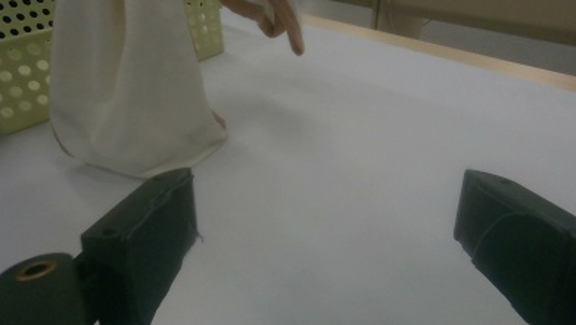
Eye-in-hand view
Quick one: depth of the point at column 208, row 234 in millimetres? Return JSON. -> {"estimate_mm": 208}
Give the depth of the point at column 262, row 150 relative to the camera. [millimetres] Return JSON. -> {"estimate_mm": 273}
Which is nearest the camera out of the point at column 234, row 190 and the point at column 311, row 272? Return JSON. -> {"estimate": "point at column 311, row 272"}
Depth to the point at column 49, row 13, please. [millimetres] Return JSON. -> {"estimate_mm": 449}
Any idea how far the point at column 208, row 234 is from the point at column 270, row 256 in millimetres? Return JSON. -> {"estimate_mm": 45}
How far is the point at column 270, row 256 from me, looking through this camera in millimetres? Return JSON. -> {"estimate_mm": 194}
